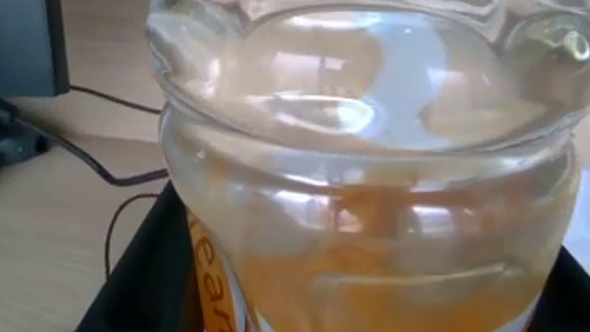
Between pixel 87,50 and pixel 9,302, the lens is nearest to pixel 9,302.
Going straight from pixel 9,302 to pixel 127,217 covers 4 in.
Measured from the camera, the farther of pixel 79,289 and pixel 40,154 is pixel 40,154.
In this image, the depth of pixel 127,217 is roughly 16 in.
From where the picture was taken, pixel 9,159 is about 19 in away.
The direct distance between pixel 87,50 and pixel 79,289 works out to 9 in.
